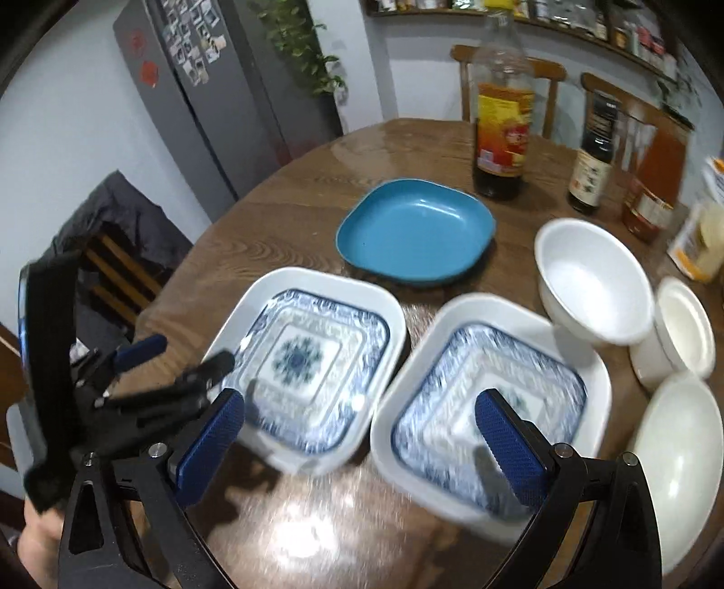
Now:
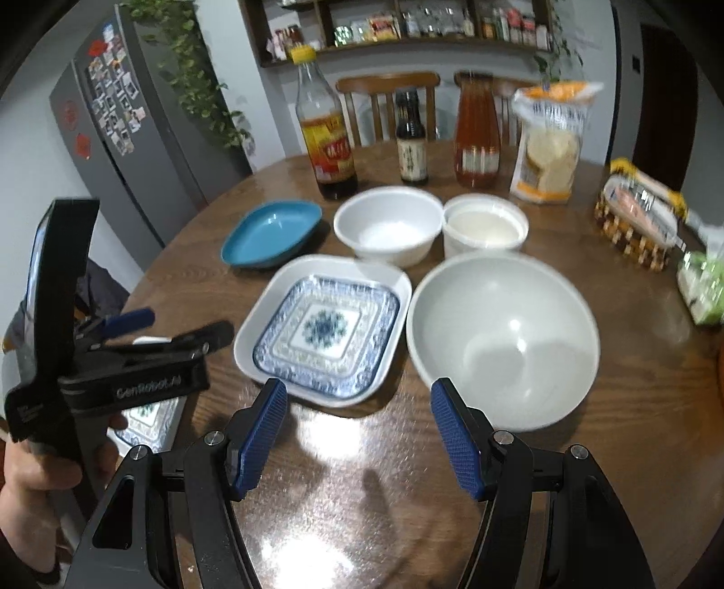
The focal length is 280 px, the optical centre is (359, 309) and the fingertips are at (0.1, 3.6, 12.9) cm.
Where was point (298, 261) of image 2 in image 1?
[474, 297]
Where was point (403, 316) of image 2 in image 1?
[595, 422]
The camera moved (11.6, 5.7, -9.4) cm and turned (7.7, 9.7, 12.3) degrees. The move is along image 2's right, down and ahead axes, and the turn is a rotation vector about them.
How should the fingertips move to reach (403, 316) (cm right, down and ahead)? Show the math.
Match in image 1: (595, 422)
Lens distortion: too large to triangulate
Estimated depth ≈ 23.8 cm
Right of the camera = (x − centre x) × depth / focal length = (403 − 359) × 23.8 / 280 = 3.7 cm
Down from the camera = (y − centre y) × depth / focal length = (316 − 309) × 23.8 / 280 = 0.6 cm
From the fingertips = (right, down, depth) − fingertips = (3.7, 0.6, 23.8) − (0.1, 3.6, 12.9) = (3.6, -3.0, 10.9) cm
Would the fingertips close on that exact spot? no
